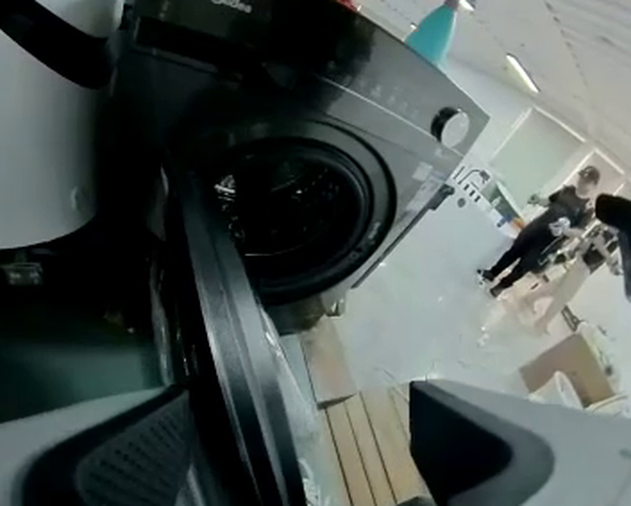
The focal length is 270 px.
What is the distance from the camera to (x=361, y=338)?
4.871 feet

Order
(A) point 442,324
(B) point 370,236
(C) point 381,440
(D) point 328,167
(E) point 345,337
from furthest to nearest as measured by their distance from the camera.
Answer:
(A) point 442,324
(E) point 345,337
(C) point 381,440
(B) point 370,236
(D) point 328,167

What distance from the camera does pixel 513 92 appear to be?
15.800 ft

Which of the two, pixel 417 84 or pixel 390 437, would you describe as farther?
pixel 390 437

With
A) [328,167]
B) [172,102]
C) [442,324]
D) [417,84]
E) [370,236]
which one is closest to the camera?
[172,102]

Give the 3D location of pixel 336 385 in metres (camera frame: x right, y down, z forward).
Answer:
(0.077, 0.461, 0.880)

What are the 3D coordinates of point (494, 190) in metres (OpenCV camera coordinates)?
(3.820, -1.334, 5.116)

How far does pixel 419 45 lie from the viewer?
1.346ft

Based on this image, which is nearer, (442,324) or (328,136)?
(328,136)

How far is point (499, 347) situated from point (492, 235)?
45.60 inches

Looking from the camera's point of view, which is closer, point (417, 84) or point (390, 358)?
point (417, 84)

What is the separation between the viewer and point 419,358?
5.205 ft

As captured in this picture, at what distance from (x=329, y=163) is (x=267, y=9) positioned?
0.804ft

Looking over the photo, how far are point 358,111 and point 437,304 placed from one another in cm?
206.2

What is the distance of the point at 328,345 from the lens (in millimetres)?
972

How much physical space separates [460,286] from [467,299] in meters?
0.15

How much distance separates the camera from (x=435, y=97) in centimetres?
37.8

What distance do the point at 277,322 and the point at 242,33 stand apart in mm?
743

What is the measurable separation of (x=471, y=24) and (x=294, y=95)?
5.80 meters

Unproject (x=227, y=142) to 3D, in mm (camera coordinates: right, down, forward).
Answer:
(-121, -155, 349)

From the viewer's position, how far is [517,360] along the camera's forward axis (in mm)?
2098

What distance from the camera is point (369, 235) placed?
0.60 m

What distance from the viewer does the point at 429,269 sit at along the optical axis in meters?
2.41
